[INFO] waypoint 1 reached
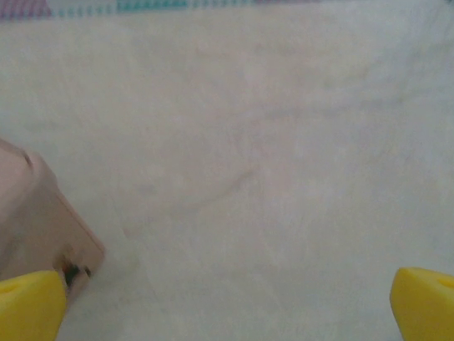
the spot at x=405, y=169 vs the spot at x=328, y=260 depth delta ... 37 millimetres
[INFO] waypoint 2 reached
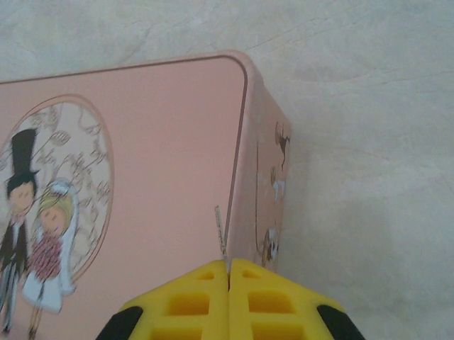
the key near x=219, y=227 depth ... 112 millimetres
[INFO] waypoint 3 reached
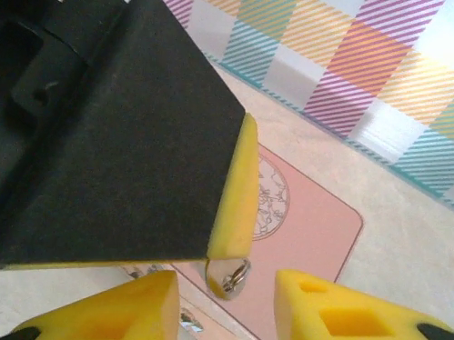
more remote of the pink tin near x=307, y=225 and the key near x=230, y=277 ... the pink tin
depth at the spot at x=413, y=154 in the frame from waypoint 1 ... 238 millimetres
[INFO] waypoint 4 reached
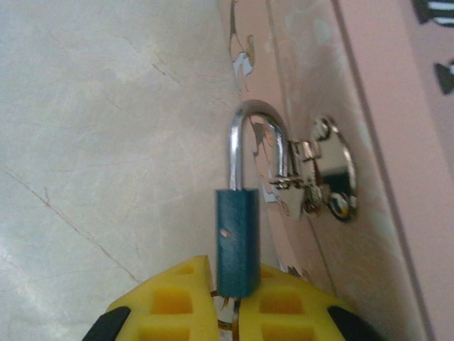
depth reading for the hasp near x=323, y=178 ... 59 millimetres
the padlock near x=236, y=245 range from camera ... 61 millimetres
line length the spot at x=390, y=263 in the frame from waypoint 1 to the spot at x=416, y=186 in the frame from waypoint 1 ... 62 millimetres
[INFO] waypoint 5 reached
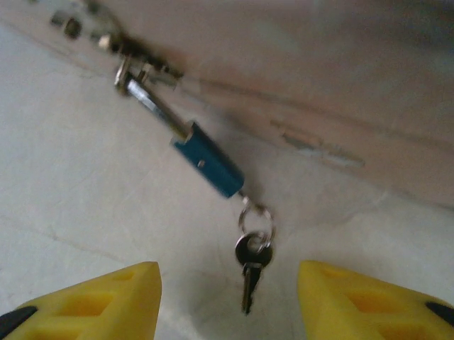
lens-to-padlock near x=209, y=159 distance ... 84 millimetres
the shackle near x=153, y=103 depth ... 61 millimetres
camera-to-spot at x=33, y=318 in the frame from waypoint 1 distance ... 81 millimetres
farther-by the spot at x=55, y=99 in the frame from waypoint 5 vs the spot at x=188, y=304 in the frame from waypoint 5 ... 34 millimetres
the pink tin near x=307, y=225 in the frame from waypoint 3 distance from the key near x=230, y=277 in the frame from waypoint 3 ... 251 millimetres
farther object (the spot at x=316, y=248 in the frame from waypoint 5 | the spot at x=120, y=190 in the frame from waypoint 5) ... the spot at x=120, y=190 in the frame from waypoint 5
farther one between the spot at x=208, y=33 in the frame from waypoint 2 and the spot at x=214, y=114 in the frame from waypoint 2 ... the spot at x=208, y=33 in the frame from waypoint 2
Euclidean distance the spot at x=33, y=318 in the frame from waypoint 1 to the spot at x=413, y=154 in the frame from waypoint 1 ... 246 millimetres
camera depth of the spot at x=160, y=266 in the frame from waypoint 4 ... 124 millimetres
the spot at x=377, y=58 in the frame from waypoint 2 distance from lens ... 177 millimetres
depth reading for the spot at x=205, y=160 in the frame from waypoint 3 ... 75 millimetres
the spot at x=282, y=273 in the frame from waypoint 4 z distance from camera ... 81 millimetres
